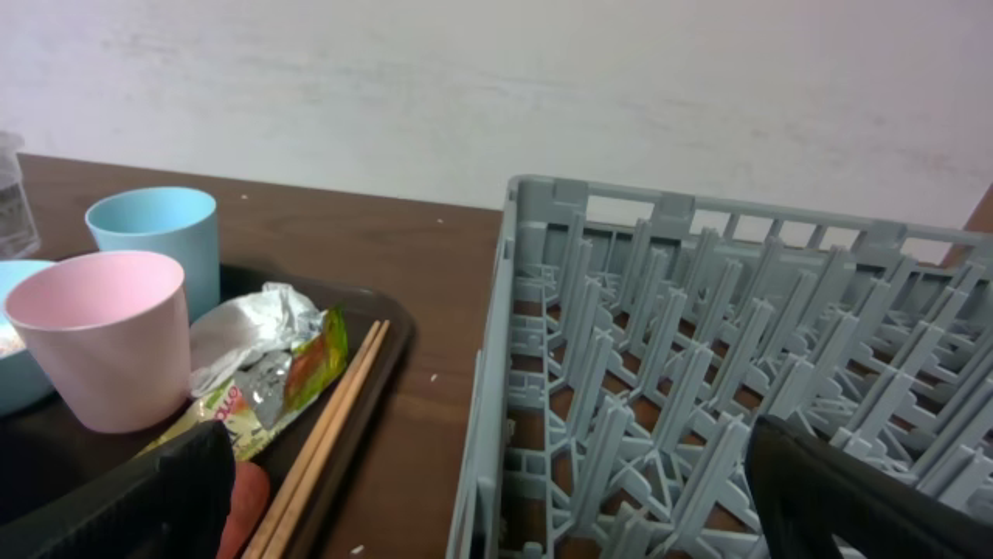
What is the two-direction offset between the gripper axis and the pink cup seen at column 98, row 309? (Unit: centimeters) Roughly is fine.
Go 23 centimeters left and 7 centimeters down.
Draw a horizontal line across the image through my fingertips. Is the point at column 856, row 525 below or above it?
The point at column 856, row 525 appears below the fingertips in the image.
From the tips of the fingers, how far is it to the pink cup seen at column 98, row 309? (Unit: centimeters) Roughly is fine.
My estimate: 30 centimeters.
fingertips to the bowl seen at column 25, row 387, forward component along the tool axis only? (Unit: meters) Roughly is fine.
Still 0.15 meters.
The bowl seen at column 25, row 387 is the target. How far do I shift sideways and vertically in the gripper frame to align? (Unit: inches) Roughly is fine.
Go 10 inches left and 4 inches down.
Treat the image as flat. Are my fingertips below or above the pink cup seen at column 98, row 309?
In the image, the fingertips are below the pink cup seen at column 98, row 309.
